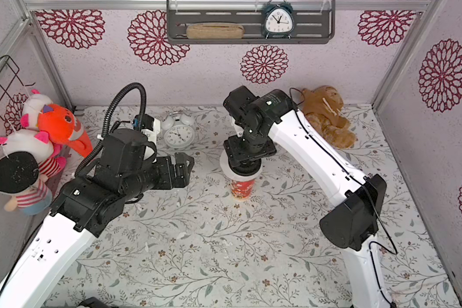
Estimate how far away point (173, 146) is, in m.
1.096
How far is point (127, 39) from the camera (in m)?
1.057
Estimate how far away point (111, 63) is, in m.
1.137
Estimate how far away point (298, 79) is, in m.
1.196
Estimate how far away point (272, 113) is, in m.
0.594
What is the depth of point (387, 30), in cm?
104.7
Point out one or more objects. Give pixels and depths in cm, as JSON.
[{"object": "teal alarm clock on shelf", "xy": [279, 18], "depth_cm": 91.4}, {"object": "tan pouch on shelf", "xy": [194, 31], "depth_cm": 90.0}, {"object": "white alarm clock", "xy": [179, 128], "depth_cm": 105.1}]
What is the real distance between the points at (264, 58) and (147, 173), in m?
0.714
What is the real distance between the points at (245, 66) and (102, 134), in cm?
75.8
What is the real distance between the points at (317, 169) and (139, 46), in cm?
76.0
